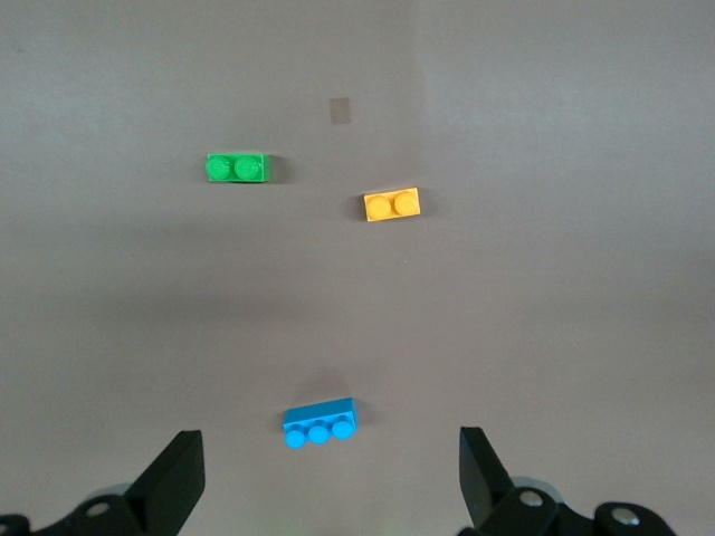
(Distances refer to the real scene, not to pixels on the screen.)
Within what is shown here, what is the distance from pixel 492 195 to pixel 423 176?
0.089 metres

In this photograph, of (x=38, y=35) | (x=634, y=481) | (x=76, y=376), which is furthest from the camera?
(x=634, y=481)

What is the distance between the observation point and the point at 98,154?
0.523 m

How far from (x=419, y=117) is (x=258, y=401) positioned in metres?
0.433

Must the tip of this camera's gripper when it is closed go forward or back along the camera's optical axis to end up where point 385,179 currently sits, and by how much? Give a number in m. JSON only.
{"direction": "forward", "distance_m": 0.369}

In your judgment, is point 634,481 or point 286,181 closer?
point 286,181

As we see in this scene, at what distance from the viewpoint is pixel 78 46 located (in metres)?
0.494

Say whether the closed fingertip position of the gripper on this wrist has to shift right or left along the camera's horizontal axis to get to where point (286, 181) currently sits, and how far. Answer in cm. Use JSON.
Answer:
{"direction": "left", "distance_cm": 8.1}

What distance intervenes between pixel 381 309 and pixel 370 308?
0.015 m

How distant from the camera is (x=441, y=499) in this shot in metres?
0.648

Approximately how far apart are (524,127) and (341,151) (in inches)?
8.77

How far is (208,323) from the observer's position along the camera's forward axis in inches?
22.71

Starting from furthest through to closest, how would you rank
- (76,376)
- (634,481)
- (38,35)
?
(634,481)
(76,376)
(38,35)

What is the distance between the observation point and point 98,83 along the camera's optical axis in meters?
0.504

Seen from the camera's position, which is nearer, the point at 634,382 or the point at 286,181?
the point at 286,181

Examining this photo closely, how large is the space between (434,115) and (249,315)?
344 mm

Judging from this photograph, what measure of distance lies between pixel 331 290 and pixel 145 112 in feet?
1.020

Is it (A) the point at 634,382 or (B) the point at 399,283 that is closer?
(B) the point at 399,283

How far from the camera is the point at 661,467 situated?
2.086 ft

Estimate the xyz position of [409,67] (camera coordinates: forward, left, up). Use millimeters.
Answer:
(503, -56, 240)

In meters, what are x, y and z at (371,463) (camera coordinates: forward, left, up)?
(0.632, -0.015, -0.280)

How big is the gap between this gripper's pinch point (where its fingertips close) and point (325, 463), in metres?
0.517

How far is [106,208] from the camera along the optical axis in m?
0.539

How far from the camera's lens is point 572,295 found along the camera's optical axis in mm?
570

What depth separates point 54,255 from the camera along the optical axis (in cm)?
55.3

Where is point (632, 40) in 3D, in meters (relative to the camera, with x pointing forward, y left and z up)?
(0.497, -0.315, 0.269)

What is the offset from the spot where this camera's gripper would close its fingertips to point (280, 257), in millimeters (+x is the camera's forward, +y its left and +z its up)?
(392, 92, 82)
